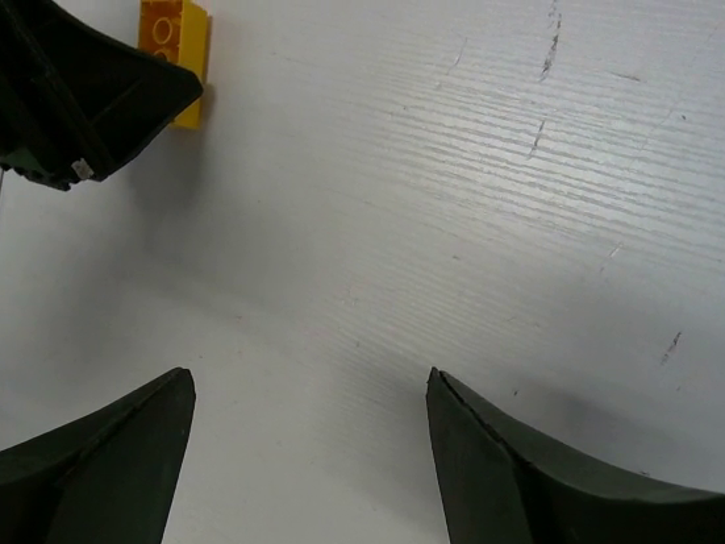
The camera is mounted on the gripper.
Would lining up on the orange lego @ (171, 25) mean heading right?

No

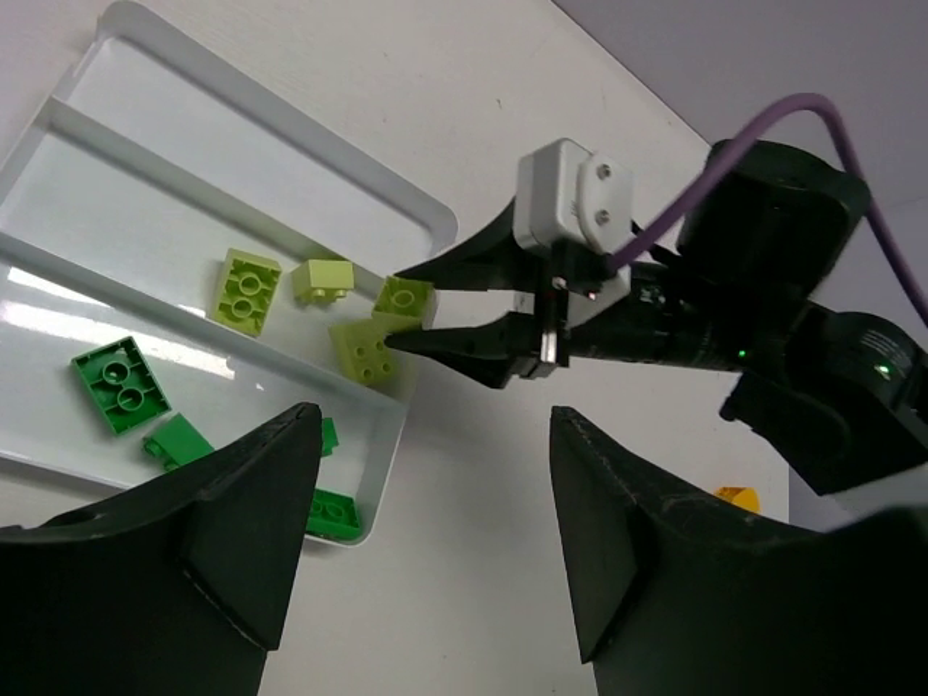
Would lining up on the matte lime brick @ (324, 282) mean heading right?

No

